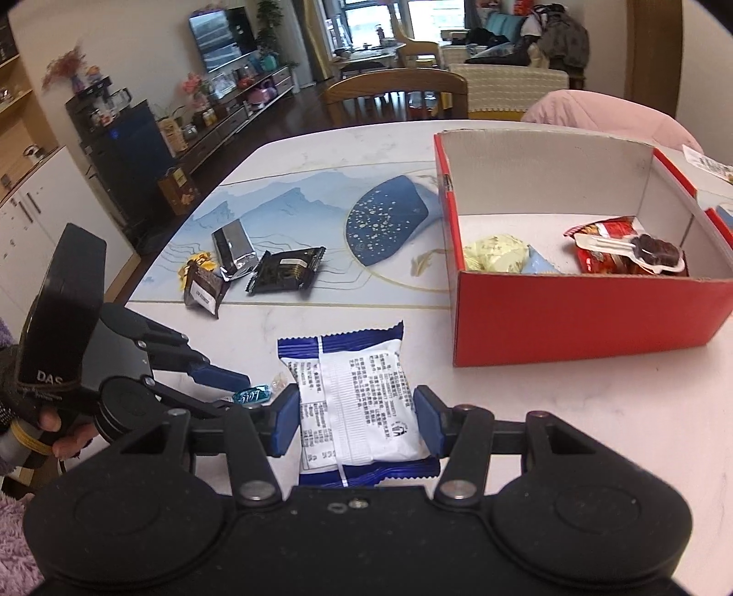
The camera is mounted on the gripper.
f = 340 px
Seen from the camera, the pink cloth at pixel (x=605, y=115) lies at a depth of 22.0 inches.
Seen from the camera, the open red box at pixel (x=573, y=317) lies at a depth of 7.7 inches.
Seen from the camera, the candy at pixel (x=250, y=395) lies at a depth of 10.6 inches.
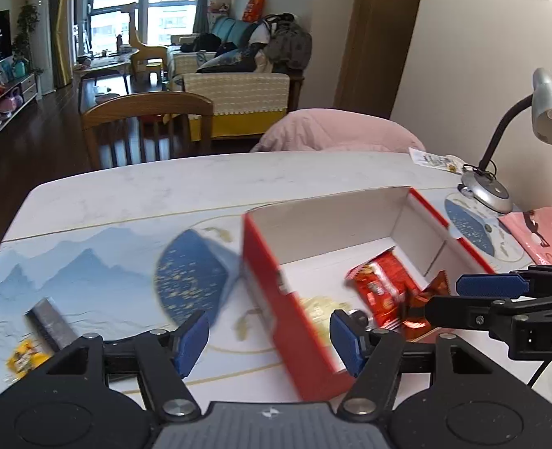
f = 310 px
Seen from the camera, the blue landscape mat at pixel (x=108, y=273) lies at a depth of 15.4 inches.
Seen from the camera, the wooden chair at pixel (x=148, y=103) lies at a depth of 35.5 inches.
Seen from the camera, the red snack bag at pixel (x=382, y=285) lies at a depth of 15.6 inches.
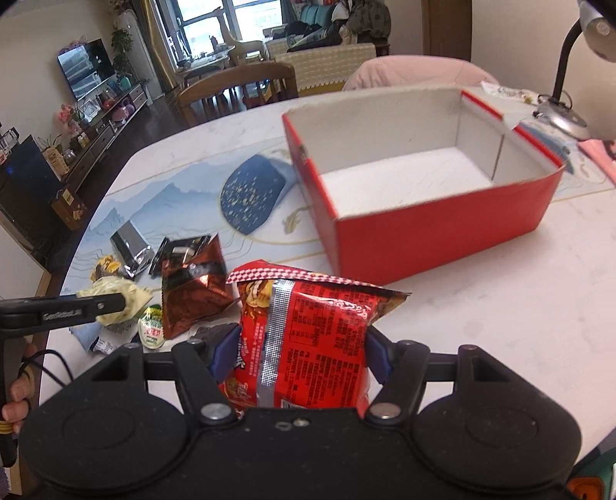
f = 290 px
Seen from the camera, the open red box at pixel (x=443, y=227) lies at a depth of 8.7 inches.
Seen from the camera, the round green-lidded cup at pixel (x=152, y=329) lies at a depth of 10.8 inches.
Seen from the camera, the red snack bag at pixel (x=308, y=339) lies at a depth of 4.8 inches.
